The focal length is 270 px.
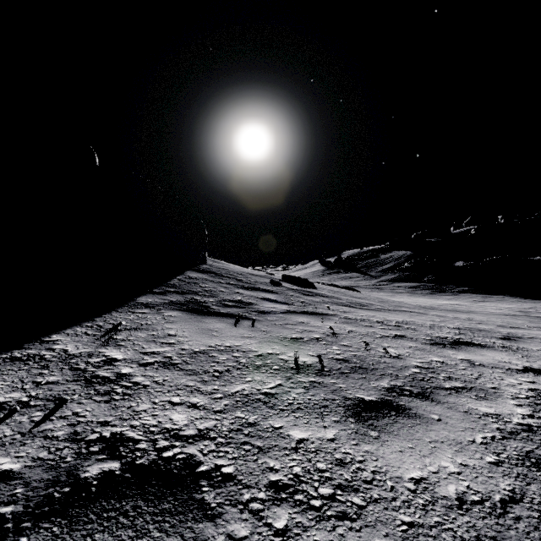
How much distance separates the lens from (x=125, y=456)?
3.67 ft

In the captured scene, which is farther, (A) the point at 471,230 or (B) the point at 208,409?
(A) the point at 471,230

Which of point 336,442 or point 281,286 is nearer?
point 336,442

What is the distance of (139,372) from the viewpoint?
1.91m

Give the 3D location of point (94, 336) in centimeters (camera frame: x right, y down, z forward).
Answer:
(-169, 63, 259)

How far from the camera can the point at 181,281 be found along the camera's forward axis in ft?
19.6

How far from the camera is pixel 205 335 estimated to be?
2.92 metres

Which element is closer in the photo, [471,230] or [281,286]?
[281,286]

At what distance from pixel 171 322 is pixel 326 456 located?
259 cm

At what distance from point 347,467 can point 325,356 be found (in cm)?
143

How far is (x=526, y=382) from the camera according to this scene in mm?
2320

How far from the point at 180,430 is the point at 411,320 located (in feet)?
16.7

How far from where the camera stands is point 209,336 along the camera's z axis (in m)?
2.90

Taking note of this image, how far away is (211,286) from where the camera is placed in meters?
6.07

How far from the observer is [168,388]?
5.62ft

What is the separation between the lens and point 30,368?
182 centimetres

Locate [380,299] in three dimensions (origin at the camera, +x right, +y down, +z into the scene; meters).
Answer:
(4.37, 1.16, 10.72)

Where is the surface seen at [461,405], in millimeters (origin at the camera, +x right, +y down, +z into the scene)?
(1274, 901, 1809)

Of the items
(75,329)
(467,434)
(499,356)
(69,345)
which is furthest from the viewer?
(499,356)

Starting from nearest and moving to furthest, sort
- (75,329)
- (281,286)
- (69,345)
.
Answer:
(69,345), (75,329), (281,286)

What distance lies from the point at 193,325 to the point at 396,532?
108 inches

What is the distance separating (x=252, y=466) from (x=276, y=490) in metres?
0.15

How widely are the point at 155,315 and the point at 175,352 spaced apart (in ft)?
4.81
